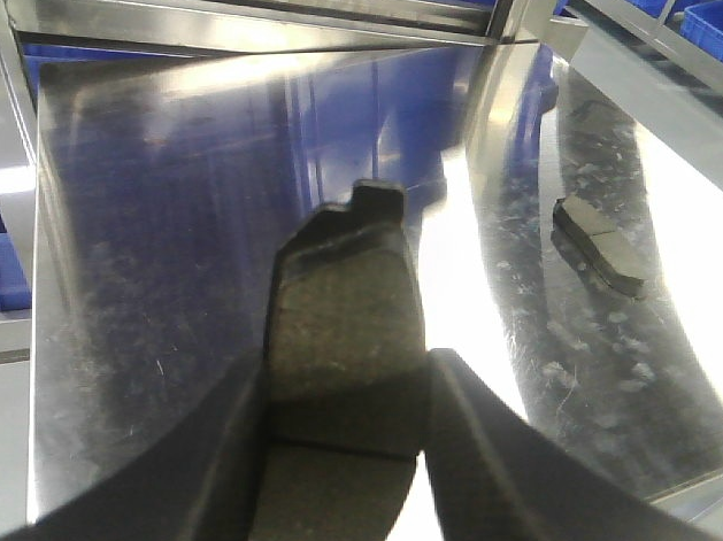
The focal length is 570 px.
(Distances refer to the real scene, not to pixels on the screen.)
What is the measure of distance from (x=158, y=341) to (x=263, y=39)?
0.404 metres

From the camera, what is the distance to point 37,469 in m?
0.294

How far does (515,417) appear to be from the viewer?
92mm

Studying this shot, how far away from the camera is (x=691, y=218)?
53.2cm

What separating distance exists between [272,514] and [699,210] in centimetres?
55.4

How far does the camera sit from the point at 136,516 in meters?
0.063

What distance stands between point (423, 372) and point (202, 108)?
0.492 metres

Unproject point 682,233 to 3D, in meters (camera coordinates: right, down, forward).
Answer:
(0.285, -0.033, 0.514)

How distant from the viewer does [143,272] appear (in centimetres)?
39.2

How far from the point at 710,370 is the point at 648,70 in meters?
2.401

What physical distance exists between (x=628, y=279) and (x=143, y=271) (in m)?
0.364

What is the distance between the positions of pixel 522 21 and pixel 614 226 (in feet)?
1.254

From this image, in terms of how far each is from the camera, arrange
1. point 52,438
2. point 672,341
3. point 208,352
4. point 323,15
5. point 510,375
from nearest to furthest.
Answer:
point 52,438 → point 208,352 → point 510,375 → point 672,341 → point 323,15

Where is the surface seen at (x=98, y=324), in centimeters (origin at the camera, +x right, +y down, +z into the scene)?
(-16.6, 3.4, 35.9)

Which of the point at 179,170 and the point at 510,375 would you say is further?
the point at 179,170

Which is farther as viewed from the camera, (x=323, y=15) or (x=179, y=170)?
(x=323, y=15)

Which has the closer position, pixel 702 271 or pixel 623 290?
pixel 623 290

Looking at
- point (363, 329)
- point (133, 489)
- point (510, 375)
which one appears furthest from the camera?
point (510, 375)

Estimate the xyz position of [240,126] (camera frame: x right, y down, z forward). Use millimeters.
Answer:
(-115, -136, 529)

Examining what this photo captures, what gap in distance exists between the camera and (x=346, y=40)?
2.172 feet

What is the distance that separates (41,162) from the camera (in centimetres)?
45.6

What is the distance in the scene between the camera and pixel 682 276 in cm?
47.6

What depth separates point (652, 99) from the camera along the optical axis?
2.239 metres
